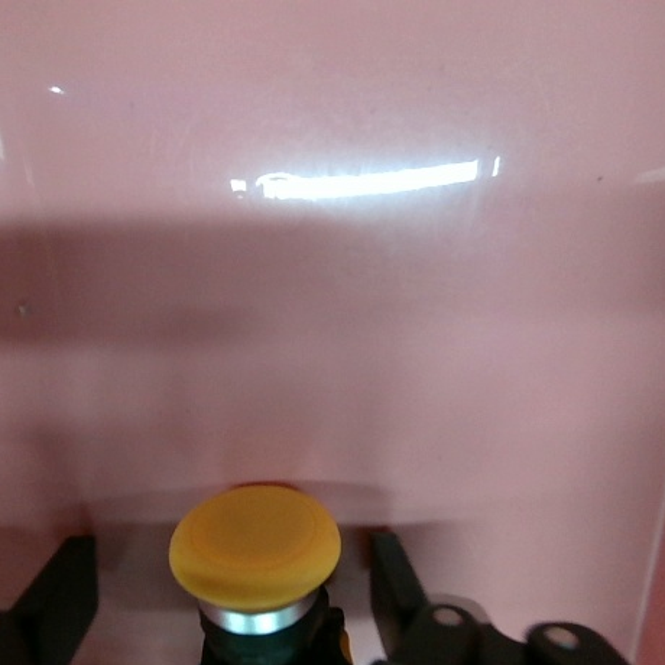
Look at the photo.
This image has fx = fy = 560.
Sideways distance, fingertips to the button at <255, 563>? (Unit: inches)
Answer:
Right 0.3 inches.
